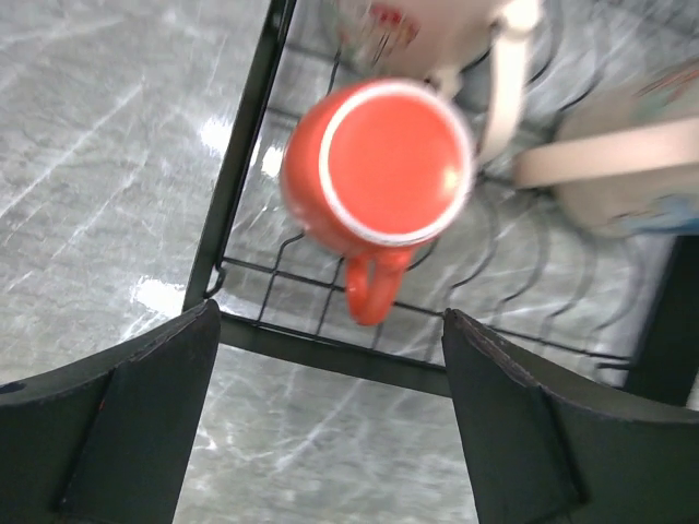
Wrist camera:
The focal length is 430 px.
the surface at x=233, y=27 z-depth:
25.8 centimetres
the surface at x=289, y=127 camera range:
26.8 centimetres
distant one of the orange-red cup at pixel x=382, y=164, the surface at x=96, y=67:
the surface at x=96, y=67
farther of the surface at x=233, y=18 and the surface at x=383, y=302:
the surface at x=233, y=18
